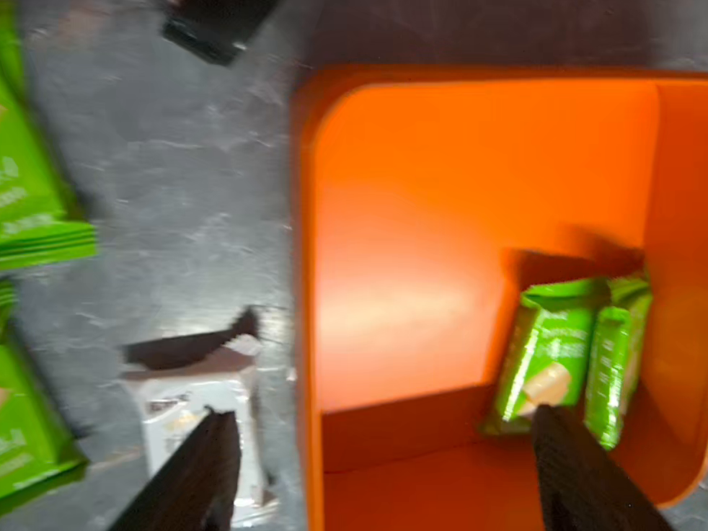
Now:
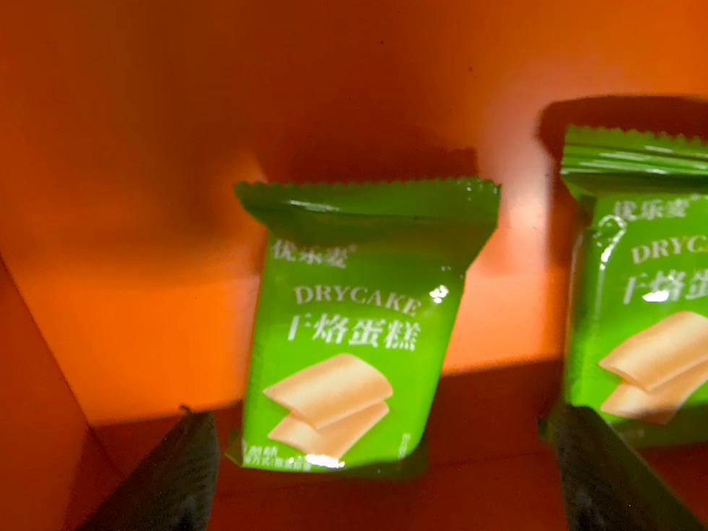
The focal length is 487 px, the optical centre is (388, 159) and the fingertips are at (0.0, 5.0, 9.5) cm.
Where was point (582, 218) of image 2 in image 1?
[529, 316]
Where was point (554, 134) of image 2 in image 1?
[521, 275]
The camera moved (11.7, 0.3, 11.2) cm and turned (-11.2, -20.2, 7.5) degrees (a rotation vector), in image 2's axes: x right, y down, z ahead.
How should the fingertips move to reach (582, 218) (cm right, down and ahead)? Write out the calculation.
Match in image 1: (529, 316)
Lens distortion: small
Without the rotation = (529, 316) rotated by (11.2, 20.2, -7.5) degrees = (752, 201)
Shift in x = 752 - 582 = 170 px
Pixels from centre = 752 - 388 = 364 px
Depth = (focal length * move right - pixels from centre * move ahead) / shift = (487 * 11.7 - 364 * 11.2) / 170 = (5697.9 - 4076.8) / 170 = 1621.1 / 170 = 9.5 cm
Right of the camera = (x - centre x) * depth / focal length = (582 - 388) * 9.5 / 487 = 3.8 cm
Down from the camera = (y - centre y) * depth / focal length = (218 - 159) * 9.5 / 487 = 1.2 cm
Offset = (right, down, depth) - fingertips = (3.8, 1.2, 9.5) - (0.0, 5.0, 9.5) = (3.8, -3.8, 0.0) cm
Would closing now pinch that exact spot? no
